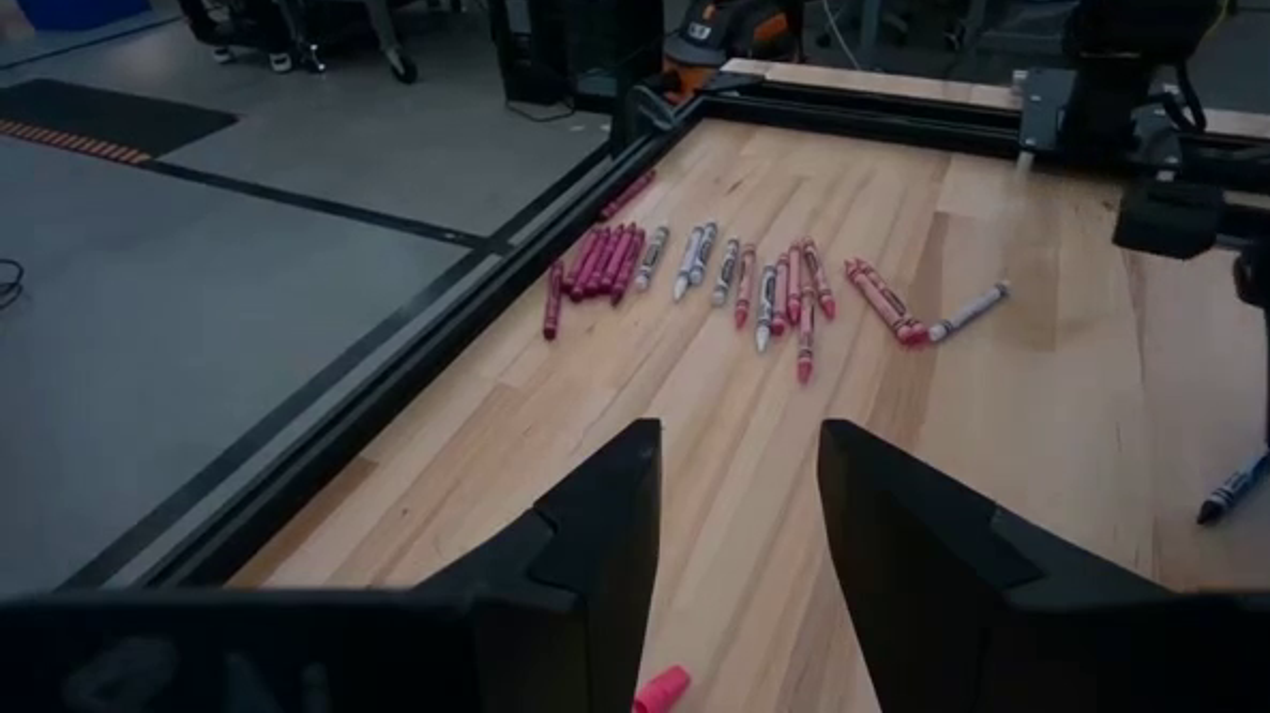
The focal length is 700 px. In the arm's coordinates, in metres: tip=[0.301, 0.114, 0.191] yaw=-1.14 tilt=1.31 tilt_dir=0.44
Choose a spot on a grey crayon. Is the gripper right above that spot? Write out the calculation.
Grey crayon: at (735, 245)
Where the gripper would land: below the image
Error right in the image ≈ 0.016 m
Error up in the image ≈ 0.381 m
Image right, in the arm's axes = (cos(yaw), sin(yaw)) = (cos(-1.14), sin(-1.14)) = (0.418, -0.909)
Image up, in the arm's axes = (-sin(yaw), cos(yaw)) = (0.909, 0.418)
Move = error right × image right + error up × image up = 0.016 × (0.418, -0.909) + 0.381 × (0.909, 0.418) = (0.353, 0.145) m
Target = tip + move = (0.301, 0.114) + (0.353, 0.145) = (0.654, 0.259) m
Distance to move = √(0.353² + 0.145²) = 0.382 m
Lined up (within 0.02 m)? 0.382 ≥ 0.02, so no
